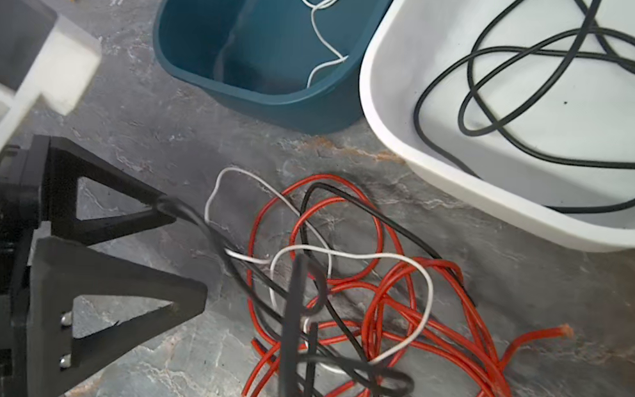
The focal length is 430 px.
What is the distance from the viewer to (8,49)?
0.498 ft

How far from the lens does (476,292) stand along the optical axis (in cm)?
23.8

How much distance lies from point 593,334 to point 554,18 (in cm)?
16.8

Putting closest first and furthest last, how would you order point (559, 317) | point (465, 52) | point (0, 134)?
point (0, 134) < point (559, 317) < point (465, 52)

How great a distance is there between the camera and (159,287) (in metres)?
0.190

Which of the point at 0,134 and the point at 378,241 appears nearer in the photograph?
the point at 0,134

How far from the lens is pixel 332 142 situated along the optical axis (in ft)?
0.968

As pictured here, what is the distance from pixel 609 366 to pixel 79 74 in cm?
26.4

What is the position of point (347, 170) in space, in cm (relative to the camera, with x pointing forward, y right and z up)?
(28.5, 1.9, 1.7)

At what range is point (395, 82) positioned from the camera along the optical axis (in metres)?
0.249

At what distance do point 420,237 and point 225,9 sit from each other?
0.742ft

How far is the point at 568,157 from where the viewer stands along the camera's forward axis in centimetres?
24.1

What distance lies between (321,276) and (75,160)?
15.6 centimetres

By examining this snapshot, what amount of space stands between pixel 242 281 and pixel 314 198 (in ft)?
0.230

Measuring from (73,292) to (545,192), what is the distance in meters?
0.232

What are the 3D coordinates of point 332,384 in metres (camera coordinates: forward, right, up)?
(0.247, 0.008, -0.099)

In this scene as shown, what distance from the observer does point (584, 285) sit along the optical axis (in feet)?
0.733

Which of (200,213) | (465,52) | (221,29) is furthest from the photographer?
(221,29)

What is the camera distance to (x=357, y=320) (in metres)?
0.254

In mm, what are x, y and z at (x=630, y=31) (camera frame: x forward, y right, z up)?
(250, 171, 86)

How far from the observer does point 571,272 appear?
227 millimetres

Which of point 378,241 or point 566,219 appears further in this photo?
point 378,241

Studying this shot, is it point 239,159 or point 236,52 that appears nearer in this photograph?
point 239,159
